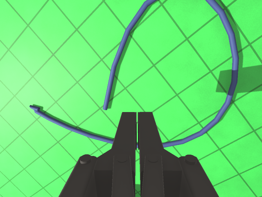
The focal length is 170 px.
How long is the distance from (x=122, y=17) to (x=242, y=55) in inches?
4.64

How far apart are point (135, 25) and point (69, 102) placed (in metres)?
0.11

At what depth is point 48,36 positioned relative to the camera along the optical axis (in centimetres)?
18.2

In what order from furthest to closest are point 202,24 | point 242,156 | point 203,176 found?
point 242,156 → point 202,24 → point 203,176

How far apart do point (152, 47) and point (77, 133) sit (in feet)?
0.43

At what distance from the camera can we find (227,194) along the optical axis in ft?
0.67

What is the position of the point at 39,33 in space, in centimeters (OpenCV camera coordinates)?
(-9.8, -7.0, 18.3)

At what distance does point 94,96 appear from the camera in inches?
7.64

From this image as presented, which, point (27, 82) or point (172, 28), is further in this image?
point (27, 82)

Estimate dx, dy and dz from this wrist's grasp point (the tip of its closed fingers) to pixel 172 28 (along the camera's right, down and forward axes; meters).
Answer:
(0.035, -0.083, 0.039)

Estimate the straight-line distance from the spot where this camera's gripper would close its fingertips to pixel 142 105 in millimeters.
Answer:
68

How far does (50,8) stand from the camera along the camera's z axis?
0.17 metres

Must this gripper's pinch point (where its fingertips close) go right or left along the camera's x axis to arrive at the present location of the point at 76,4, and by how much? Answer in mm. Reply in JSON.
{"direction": "left", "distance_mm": 58}

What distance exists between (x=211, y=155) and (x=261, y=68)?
10.3cm

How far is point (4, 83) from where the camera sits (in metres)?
0.21

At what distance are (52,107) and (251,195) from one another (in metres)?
0.26

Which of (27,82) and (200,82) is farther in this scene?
(27,82)

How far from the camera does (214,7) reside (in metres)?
0.15

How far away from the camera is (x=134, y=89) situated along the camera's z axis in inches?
7.25

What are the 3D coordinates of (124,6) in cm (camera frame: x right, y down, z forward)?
(-0.6, -8.7, 16.2)

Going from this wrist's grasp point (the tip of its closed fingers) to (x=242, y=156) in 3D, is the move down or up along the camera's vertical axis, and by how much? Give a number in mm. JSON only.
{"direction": "down", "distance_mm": 45}

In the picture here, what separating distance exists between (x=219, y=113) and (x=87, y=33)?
6.16 inches

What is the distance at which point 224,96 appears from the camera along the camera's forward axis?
0.561ft

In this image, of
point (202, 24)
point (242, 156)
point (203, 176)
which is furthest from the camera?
point (242, 156)

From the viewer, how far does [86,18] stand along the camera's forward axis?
17.0 cm

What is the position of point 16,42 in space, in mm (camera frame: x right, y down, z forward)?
(-128, -62, 190)
